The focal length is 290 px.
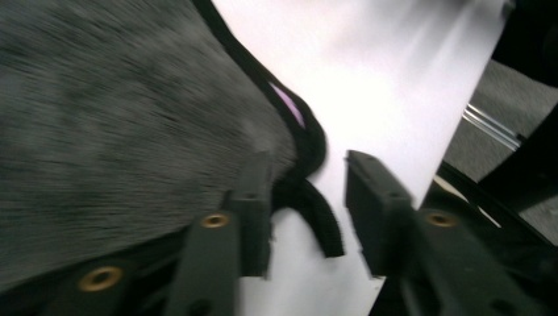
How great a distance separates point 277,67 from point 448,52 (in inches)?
5.51

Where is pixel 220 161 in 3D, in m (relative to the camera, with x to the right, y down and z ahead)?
(-0.029, 0.001, 0.139)

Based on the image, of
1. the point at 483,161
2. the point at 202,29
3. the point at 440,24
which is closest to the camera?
the point at 202,29

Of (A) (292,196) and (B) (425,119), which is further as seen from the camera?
(B) (425,119)

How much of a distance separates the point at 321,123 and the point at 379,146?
0.121ft

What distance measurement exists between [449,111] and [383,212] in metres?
0.155

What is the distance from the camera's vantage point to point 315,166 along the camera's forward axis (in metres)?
0.155

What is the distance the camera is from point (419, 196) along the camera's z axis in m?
0.159

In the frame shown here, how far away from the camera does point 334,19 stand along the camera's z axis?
0.213 metres

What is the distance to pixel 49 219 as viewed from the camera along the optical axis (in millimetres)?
113

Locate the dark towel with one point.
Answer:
(119, 124)

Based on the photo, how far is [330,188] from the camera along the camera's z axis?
0.151 meters

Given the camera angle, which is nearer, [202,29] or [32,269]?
[32,269]

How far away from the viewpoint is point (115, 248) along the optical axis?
10.9 centimetres

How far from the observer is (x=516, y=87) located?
0.951 meters

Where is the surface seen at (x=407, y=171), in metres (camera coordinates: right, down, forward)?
(0.074, 0.008, 0.164)

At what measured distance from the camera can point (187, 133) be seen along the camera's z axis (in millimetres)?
144

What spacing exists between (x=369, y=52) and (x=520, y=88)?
1.065 m
